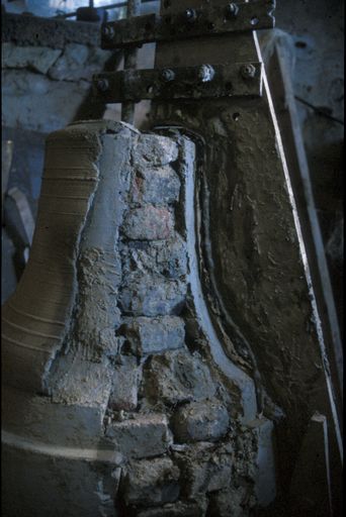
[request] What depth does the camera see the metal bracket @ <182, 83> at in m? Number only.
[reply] 1.57
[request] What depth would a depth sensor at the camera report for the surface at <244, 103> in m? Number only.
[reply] 1.56
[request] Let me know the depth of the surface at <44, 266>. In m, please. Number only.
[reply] 1.41
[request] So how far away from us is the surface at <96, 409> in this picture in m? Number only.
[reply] 1.36
